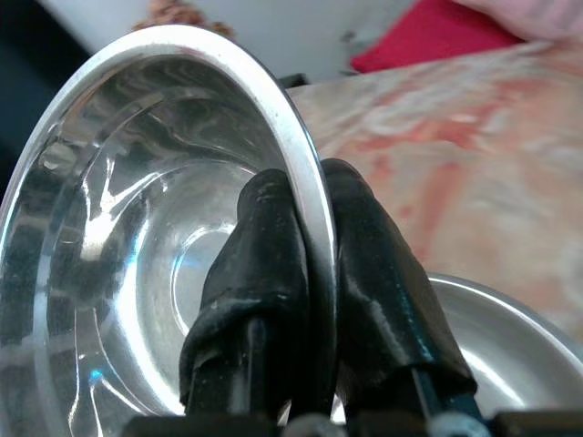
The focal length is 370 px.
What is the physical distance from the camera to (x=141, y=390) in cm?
14.0

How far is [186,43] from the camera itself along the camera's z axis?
0.089 m

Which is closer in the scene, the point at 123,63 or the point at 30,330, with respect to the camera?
the point at 123,63

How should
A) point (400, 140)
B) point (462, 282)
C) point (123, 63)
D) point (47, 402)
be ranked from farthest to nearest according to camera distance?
point (400, 140) → point (462, 282) → point (47, 402) → point (123, 63)

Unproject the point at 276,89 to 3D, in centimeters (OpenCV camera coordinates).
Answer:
(-0.3, -2.4, 7.2)

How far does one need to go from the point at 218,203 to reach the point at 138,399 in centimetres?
8.1

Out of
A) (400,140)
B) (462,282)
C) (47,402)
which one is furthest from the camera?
(400,140)

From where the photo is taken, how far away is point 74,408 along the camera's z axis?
13.3 cm

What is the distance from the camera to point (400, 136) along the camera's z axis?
38.9 cm

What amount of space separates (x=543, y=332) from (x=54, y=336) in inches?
8.55

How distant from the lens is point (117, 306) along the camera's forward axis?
0.152m

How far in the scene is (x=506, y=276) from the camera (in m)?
0.224

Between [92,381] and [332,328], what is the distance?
0.125 meters

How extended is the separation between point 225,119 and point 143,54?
2.9 cm

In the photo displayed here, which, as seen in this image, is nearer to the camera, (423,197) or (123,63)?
(123,63)

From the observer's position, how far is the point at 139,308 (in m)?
0.150

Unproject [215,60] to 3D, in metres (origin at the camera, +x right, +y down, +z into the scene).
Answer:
(-0.017, -0.033, 0.081)

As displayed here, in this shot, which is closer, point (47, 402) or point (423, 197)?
point (47, 402)

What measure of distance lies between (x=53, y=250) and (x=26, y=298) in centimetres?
2.0

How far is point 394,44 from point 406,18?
8.6 cm

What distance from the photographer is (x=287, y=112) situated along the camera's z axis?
0.231 ft

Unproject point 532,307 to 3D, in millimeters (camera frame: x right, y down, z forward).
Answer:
(134, 53, 200)

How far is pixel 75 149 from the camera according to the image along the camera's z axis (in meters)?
0.140
